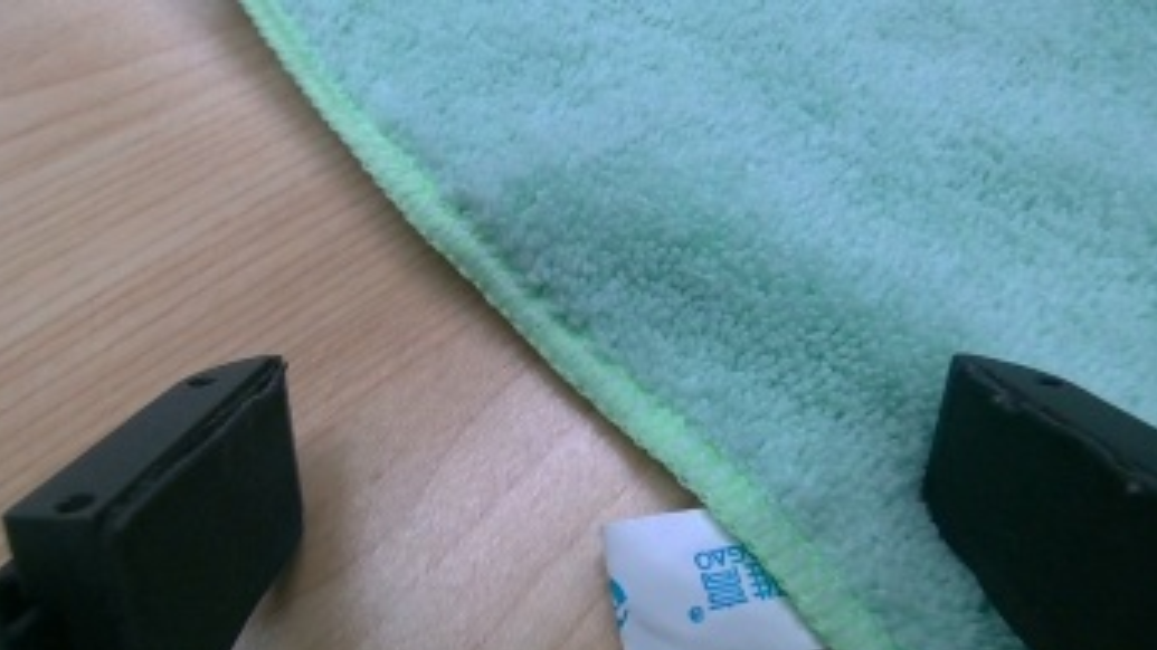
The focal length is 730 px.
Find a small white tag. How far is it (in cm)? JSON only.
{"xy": [705, 621], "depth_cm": 8.8}
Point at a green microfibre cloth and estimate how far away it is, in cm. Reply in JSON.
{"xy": [773, 199], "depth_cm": 10.8}
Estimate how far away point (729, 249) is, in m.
0.104
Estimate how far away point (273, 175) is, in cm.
12.3
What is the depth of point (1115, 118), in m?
0.120
